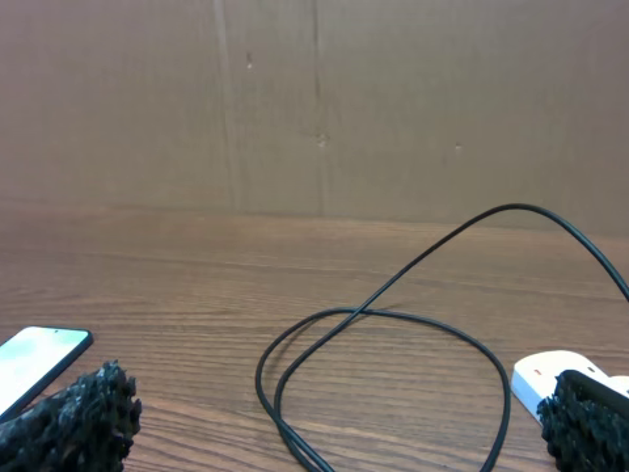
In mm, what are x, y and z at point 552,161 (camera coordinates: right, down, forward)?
(314, -98, 537)

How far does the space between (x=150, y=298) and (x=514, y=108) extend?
496 millimetres

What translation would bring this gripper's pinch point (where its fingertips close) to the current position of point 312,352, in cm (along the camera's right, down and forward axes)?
(-0.8, 6.9, 28.8)

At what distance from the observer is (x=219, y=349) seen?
1.300 ft

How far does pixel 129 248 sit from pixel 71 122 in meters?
0.277

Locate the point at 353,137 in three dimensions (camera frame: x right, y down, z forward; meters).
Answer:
(0.055, -0.140, 0.599)

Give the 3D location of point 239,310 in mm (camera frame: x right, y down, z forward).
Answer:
(-78, 77, 451)

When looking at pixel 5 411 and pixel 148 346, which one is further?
pixel 148 346

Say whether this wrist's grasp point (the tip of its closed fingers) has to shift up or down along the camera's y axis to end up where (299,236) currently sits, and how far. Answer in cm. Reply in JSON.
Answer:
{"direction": "up", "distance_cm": 3.4}

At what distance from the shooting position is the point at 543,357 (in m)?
0.319

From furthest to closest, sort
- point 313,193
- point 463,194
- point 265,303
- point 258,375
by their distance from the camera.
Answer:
1. point 313,193
2. point 463,194
3. point 265,303
4. point 258,375

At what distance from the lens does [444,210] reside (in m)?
0.604

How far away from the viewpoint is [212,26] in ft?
1.944

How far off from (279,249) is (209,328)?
17.2 centimetres

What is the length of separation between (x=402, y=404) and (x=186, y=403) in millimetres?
169

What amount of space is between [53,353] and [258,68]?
1.389 feet

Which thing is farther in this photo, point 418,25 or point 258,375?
point 418,25

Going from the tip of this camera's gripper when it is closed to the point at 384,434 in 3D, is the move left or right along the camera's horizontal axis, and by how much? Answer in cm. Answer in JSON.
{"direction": "right", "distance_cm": 4.3}

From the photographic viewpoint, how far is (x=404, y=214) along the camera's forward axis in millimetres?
623

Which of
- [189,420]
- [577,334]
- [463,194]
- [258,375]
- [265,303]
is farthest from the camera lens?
[463,194]

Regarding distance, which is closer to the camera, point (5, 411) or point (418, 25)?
point (5, 411)

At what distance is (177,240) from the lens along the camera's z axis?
61.4 cm

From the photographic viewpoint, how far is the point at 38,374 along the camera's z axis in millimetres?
373

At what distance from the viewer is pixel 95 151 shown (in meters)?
0.730

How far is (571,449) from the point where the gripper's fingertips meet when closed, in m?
0.048

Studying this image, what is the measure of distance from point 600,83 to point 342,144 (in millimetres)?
334

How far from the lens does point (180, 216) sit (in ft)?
2.265
